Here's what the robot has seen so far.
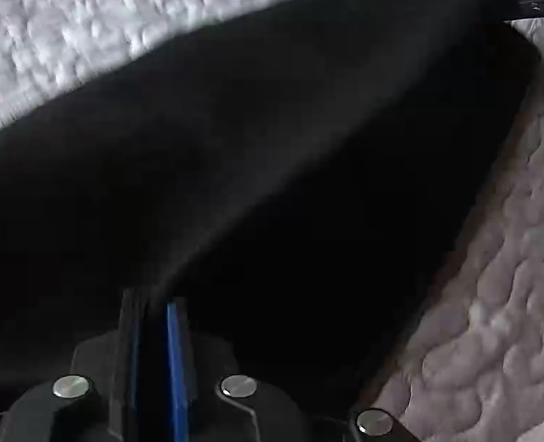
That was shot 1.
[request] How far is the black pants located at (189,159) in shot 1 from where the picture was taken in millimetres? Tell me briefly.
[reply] About 156 mm.
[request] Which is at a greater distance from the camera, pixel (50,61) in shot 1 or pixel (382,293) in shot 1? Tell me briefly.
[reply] The more distant is pixel (50,61) in shot 1.
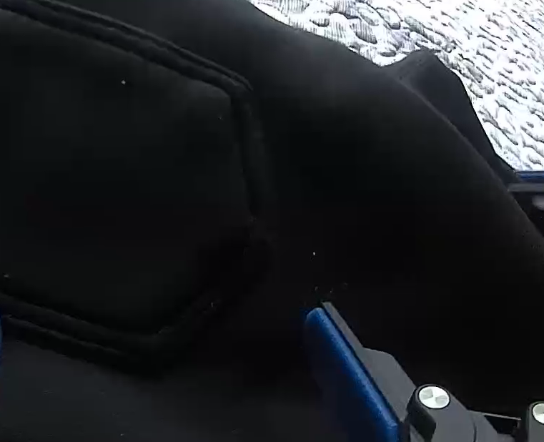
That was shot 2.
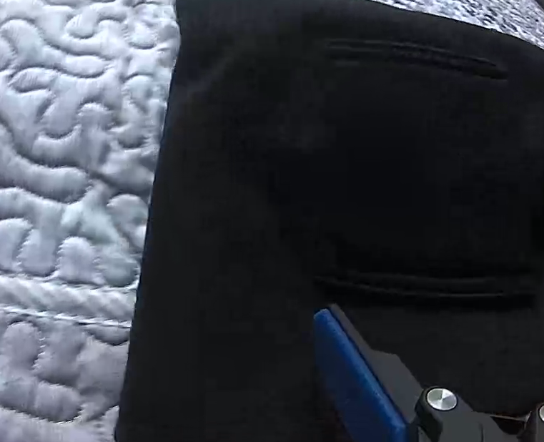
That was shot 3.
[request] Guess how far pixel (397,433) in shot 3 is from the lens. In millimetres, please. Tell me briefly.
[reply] It's 78 mm away.
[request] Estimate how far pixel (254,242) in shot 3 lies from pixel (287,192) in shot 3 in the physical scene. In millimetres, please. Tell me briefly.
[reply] About 24 mm.
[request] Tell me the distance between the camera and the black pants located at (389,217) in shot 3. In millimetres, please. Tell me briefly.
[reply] Maybe 175 mm.
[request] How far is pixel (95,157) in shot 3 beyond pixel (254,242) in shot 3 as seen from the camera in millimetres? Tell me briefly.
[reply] About 30 mm further away.
